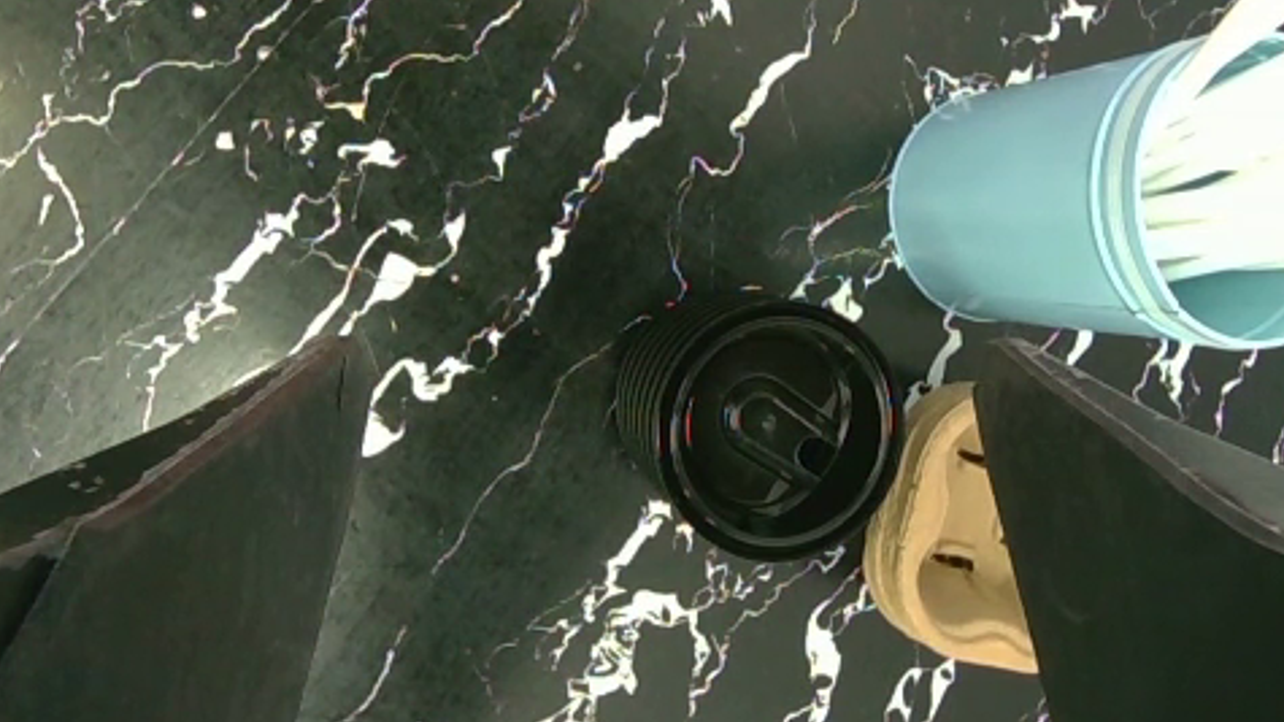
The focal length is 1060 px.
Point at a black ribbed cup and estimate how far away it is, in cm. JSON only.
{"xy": [758, 409], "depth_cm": 37.8}
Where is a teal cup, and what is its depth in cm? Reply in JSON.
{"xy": [1015, 201], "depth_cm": 39.2}
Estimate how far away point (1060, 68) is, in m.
0.51
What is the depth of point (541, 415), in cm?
42.8
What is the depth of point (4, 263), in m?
0.37
